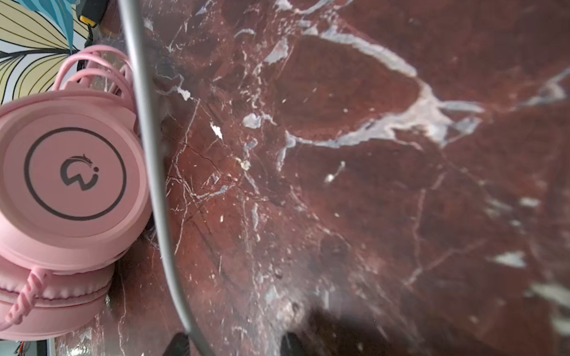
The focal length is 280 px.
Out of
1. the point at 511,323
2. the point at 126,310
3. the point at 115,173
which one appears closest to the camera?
the point at 511,323

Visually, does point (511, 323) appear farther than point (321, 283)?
No

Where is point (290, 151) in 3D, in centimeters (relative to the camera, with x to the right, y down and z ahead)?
(0.1, -1.0, 12.0)

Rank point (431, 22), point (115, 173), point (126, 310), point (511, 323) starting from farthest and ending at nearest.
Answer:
point (126, 310)
point (115, 173)
point (431, 22)
point (511, 323)

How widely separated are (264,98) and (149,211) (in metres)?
0.10

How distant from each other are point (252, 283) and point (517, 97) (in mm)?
100

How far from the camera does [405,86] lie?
98 mm

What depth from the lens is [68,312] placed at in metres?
0.15

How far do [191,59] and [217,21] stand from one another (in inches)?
1.16

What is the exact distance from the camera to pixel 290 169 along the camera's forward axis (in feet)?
0.39

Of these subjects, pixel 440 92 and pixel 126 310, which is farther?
pixel 126 310

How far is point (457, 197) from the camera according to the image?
3.30 inches

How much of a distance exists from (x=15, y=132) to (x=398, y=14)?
0.18m

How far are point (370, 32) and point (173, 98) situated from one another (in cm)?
14.1

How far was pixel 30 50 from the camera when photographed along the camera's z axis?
44.7 centimetres

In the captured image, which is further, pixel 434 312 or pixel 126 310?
pixel 126 310

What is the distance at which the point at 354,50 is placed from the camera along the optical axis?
11.1cm

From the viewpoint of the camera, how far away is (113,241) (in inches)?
5.74

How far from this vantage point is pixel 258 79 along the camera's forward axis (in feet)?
0.47

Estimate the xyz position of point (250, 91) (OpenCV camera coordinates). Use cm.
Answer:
(-1.9, -4.1, 14.4)

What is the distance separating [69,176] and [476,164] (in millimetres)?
176

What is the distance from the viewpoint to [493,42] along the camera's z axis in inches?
3.40

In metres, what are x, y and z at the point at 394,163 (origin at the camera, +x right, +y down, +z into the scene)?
(0.032, -0.004, 0.095)
